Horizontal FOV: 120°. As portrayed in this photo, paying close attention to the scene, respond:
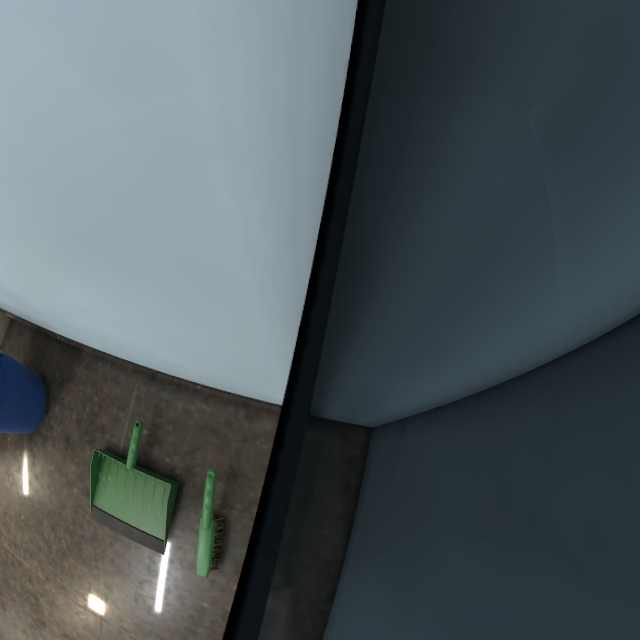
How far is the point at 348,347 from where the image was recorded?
22.2 cm

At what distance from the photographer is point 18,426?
534 millimetres

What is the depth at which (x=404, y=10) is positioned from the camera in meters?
0.037

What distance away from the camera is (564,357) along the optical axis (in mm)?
156

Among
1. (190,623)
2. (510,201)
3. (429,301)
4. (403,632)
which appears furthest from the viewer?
(190,623)

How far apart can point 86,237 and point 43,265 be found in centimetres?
13.3

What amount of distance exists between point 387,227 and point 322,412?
22.14 inches

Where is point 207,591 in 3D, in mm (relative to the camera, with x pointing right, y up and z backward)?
(-281, -678, -512)

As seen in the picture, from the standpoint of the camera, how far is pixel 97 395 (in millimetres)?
692

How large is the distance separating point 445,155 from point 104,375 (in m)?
0.942

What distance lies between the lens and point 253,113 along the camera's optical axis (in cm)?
6.9

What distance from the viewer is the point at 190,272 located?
0.534ft

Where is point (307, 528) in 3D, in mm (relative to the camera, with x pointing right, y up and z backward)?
(-30, -493, -607)

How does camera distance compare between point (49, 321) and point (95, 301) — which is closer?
point (95, 301)

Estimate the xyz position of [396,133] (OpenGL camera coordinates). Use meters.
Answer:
(0.020, 0.049, -0.068)

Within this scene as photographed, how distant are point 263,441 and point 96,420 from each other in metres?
0.491

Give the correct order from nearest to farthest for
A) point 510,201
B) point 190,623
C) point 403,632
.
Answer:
1. point 510,201
2. point 403,632
3. point 190,623

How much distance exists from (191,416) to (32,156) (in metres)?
0.719

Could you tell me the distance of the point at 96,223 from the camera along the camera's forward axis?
130 mm

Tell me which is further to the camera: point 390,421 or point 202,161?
point 390,421

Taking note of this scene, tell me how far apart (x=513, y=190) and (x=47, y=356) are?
1.163 metres

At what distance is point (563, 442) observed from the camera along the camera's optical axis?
13.6cm

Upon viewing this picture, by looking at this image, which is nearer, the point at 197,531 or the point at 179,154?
the point at 179,154
